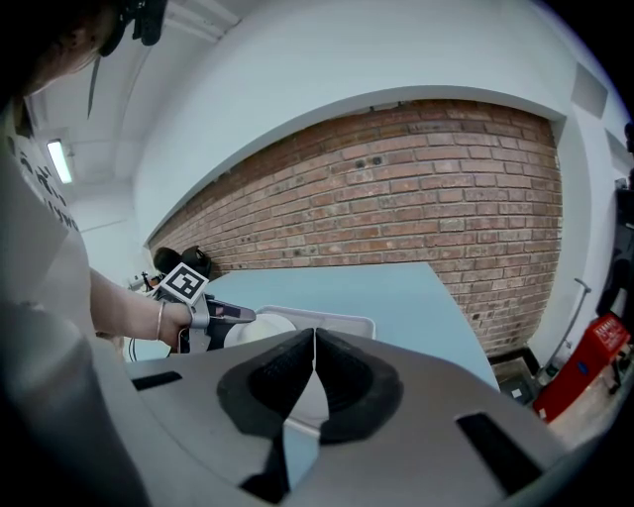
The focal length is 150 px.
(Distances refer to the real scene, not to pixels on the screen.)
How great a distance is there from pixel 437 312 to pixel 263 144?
3.042 feet

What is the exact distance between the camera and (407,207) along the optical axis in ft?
1.766

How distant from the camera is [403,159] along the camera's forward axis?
490 mm

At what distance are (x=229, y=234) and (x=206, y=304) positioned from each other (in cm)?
90.4

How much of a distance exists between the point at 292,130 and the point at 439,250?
0.823 meters

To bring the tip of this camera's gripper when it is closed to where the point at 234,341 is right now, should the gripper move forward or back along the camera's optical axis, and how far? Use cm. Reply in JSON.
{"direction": "forward", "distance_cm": 13.6}

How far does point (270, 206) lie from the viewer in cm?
78.5

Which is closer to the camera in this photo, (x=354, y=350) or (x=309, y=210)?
(x=354, y=350)

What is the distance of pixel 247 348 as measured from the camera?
72 millimetres

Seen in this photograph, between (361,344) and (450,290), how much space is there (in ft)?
2.460

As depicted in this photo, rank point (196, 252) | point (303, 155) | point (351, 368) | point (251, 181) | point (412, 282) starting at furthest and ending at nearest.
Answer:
point (196, 252)
point (251, 181)
point (303, 155)
point (412, 282)
point (351, 368)

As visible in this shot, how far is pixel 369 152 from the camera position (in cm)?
53.3

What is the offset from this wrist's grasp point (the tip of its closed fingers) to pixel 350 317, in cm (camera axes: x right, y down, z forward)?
(8.1, 8.8, 20.4)

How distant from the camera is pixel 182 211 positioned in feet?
3.854

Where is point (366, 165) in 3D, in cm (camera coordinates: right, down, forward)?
(20.5, -36.6, 55.5)

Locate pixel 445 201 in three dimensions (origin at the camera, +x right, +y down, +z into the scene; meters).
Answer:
(0.510, -0.207, 0.468)

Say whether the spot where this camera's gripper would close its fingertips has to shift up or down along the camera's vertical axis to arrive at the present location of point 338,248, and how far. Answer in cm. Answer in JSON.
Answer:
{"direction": "up", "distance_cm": 7.9}

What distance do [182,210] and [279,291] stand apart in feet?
4.795

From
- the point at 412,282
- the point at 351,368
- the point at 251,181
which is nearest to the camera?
the point at 351,368

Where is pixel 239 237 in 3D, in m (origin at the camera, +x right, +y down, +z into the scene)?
(-0.526, -0.112, 0.945)

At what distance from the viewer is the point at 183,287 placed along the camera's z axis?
0.204 metres

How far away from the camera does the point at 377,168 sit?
540mm

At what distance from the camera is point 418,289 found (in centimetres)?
38.5

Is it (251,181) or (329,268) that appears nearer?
(329,268)

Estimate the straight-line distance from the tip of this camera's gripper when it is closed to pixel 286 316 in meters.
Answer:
0.297

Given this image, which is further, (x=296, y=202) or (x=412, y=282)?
(x=296, y=202)

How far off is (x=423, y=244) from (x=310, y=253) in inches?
20.82
